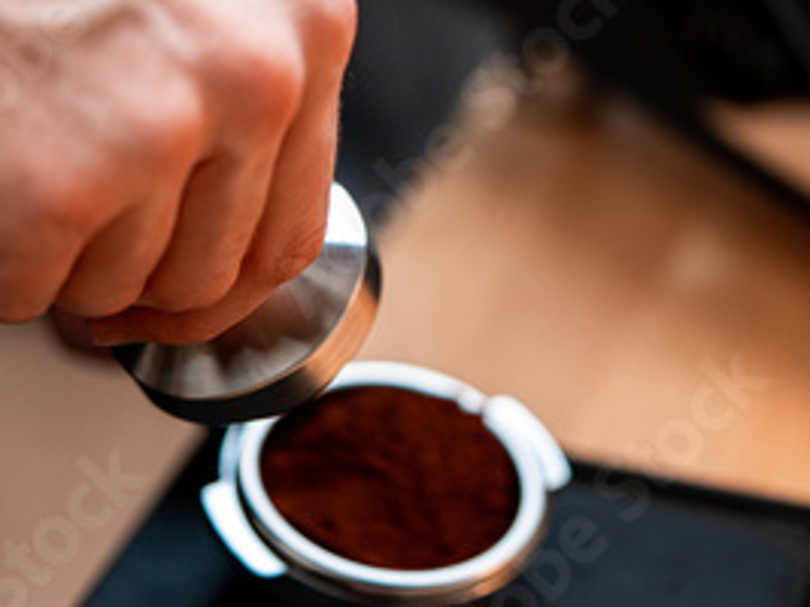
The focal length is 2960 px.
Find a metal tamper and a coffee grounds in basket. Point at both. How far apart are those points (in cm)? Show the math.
Metal tamper: pixel (274, 338), depth ≈ 63.4 cm
Coffee grounds in basket: pixel (389, 478), depth ≈ 70.4 cm
Gap in the image plane ≈ 4.4 cm
Depth gap = 70.4 - 63.4 = 7.0 cm
Distance = √(gap in the image plane² + depth gap²) = √(4.4² + 7.0²) = 8.3 cm
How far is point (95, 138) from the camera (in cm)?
56.6
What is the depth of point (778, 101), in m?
0.85
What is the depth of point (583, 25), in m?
0.91
